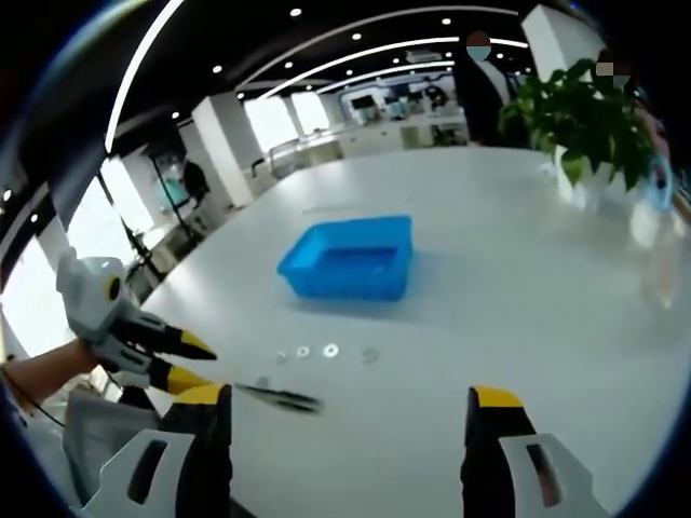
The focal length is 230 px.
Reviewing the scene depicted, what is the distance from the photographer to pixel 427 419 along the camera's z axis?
157 millimetres

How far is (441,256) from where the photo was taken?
12.27 inches

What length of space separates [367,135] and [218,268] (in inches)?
94.98

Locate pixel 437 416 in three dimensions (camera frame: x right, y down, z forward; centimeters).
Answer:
(7.6, 12.1, 15.6)

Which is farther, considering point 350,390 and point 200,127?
point 200,127

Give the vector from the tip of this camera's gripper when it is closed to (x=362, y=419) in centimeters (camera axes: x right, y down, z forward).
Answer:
(0.8, 6.9, 4.9)

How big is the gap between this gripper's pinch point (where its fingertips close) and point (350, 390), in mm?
91

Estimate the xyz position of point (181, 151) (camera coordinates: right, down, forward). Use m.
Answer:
(-1.307, -0.954, 1.240)

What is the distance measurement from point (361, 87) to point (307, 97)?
1.311 meters

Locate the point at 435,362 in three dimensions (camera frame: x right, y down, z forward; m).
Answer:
(0.084, 0.086, 0.197)

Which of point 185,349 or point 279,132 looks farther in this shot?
point 279,132

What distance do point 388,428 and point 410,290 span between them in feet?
0.552

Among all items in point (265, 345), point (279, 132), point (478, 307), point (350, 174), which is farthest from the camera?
point (279, 132)

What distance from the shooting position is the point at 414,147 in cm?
249.8

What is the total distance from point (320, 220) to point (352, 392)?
1.359 ft

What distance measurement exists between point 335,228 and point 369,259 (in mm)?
78

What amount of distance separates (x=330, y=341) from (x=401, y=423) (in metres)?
0.124

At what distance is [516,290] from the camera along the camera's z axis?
0.727ft

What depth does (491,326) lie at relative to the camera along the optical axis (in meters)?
0.202

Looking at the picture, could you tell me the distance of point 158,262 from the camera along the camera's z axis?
1831 millimetres

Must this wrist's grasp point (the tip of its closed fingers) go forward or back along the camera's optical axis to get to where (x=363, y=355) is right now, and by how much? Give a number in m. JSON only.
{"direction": "forward", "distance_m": 0.103}

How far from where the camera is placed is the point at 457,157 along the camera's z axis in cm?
66.8

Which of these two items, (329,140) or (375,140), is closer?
(375,140)

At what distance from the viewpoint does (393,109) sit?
12.877 ft

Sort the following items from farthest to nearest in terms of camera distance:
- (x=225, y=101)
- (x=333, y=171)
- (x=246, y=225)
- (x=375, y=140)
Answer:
(x=225, y=101) > (x=375, y=140) > (x=333, y=171) > (x=246, y=225)

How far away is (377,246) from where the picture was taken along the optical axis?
355mm

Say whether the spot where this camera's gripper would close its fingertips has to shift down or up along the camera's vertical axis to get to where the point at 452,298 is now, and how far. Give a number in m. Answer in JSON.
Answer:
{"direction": "up", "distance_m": 0.032}
